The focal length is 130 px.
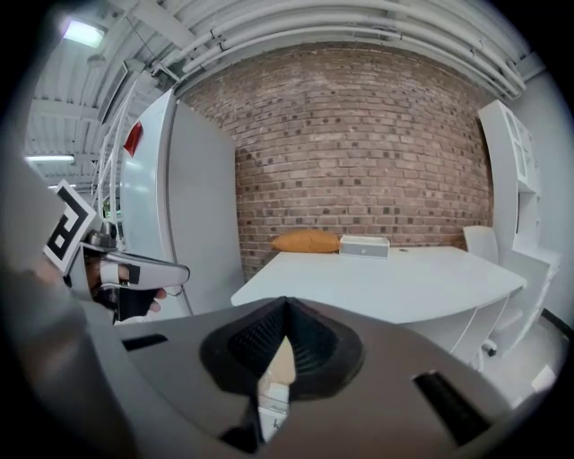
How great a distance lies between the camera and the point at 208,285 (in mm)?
604

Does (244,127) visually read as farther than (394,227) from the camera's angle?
Yes

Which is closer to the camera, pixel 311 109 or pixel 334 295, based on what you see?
pixel 334 295

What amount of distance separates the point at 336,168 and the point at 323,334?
2.835ft

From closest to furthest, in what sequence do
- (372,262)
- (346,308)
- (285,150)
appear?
(346,308)
(372,262)
(285,150)

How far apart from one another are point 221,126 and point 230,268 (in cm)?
111.4

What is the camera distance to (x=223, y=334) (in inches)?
2.02

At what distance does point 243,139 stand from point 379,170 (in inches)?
37.64

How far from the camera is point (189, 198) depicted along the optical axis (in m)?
0.502

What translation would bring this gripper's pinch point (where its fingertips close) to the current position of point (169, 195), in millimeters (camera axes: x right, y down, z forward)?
(-441, -178, 296)

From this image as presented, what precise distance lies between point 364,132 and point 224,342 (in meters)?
1.051

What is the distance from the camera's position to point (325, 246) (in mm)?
677

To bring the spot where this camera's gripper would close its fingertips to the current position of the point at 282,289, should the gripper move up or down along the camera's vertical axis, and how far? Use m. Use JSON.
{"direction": "down", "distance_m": 0.140}

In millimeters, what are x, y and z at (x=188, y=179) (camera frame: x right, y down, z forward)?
(-436, -214, 488)

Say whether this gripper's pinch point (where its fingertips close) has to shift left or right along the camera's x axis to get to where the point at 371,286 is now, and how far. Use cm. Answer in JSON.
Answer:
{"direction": "right", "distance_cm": 27.7}

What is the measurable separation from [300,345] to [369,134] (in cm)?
103.9

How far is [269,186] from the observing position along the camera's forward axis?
34.48 inches

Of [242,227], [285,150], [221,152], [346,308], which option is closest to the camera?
[346,308]

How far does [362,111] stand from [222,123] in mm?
1057

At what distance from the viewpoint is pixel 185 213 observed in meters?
0.482

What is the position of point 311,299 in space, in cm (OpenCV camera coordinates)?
(6.2, 20.2, 35.9)

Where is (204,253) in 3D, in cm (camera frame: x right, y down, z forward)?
(-41.7, 11.7, 59.2)

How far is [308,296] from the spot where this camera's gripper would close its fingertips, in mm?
311

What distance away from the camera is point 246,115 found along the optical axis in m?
0.829

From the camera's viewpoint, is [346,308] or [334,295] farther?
[334,295]

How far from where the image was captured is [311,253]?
0.728m

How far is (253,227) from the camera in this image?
0.947 meters
